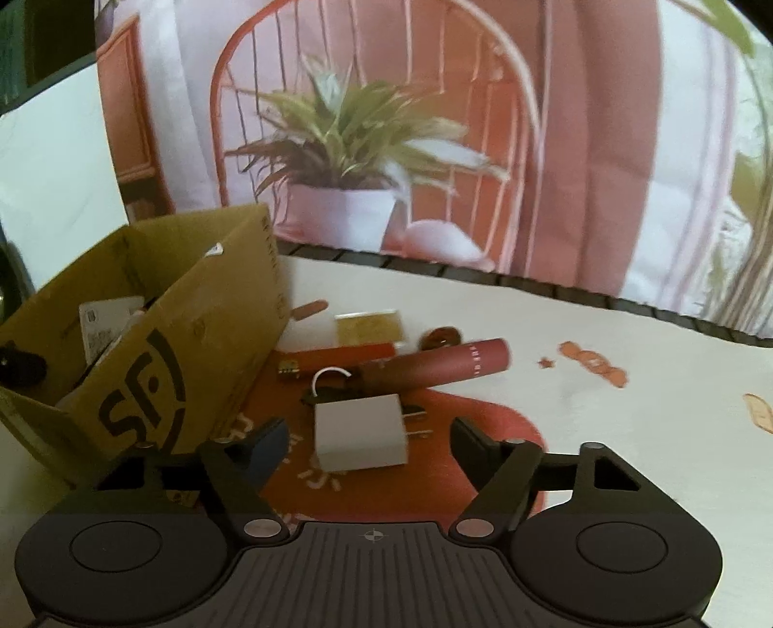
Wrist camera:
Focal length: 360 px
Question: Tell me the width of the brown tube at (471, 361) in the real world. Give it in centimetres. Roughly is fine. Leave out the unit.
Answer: 2

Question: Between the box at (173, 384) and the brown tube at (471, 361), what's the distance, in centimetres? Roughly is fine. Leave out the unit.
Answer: 17

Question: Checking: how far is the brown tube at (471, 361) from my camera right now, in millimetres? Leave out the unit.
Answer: 222

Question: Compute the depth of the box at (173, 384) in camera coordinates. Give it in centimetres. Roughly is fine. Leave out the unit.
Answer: 15

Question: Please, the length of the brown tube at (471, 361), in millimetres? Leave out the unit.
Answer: 106

